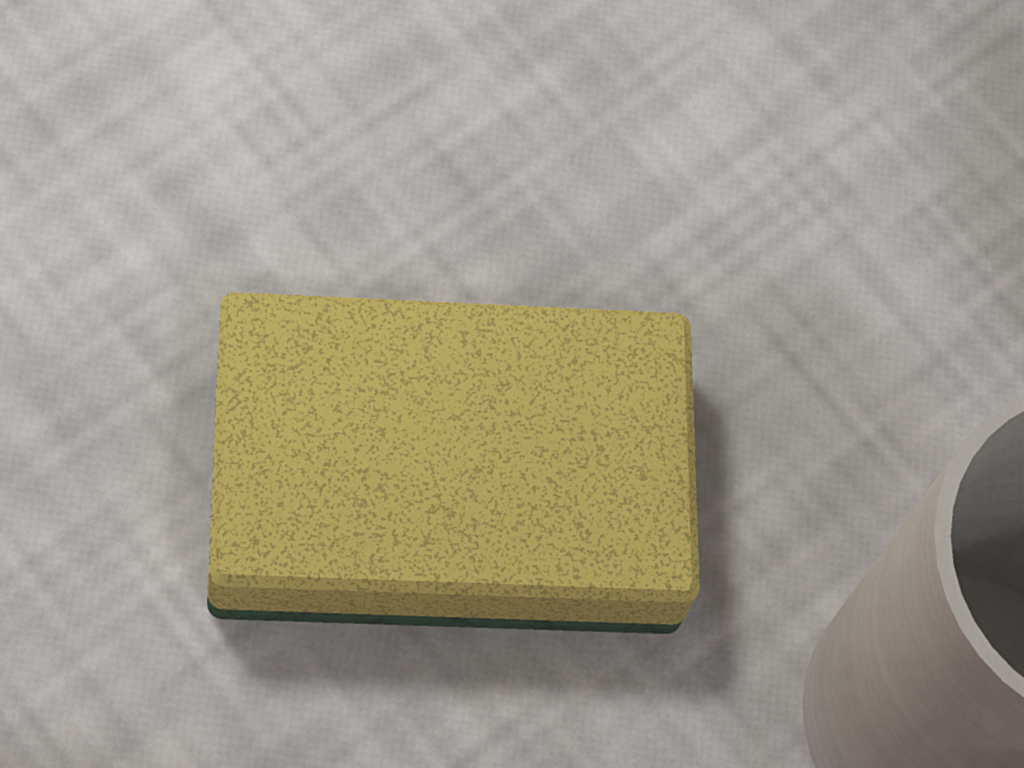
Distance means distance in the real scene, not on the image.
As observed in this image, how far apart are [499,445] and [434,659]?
0.049 meters

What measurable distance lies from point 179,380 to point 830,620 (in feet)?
0.506

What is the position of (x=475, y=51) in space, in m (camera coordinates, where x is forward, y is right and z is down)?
(0.642, -0.009, -0.079)

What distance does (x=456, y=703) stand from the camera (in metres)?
0.578

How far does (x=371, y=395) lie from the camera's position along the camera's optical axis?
57.7 cm

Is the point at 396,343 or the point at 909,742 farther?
the point at 396,343

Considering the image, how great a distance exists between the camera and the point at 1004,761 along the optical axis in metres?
0.505

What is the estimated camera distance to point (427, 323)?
585mm

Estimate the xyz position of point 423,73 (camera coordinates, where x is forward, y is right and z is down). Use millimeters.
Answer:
(638, -21, -74)

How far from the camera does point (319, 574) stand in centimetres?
56.0

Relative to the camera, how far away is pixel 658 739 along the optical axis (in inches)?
22.86

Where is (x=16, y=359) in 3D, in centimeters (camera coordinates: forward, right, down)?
(59.7, -11.0, -0.5)

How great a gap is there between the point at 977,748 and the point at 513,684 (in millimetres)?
115

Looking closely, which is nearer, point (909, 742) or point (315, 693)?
point (909, 742)

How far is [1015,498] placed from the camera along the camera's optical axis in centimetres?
55.4

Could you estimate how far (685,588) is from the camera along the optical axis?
56.8 centimetres

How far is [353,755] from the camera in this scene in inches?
22.49

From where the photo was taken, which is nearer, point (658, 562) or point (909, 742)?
point (909, 742)

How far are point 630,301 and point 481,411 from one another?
0.060 metres

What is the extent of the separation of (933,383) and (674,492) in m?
0.081

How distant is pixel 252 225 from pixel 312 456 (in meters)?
0.072
